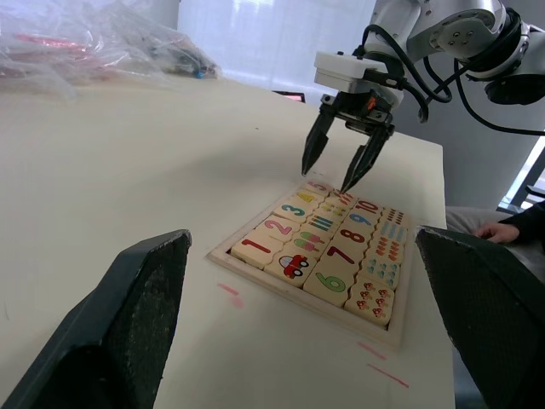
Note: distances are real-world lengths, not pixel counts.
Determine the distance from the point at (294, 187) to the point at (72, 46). Roughly 398 mm.
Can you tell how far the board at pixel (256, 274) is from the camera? Depth: 215 mm.
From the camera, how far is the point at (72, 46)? Around 480 mm.
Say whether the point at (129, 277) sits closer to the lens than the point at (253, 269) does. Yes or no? Yes
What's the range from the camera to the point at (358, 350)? Approximately 181 mm.
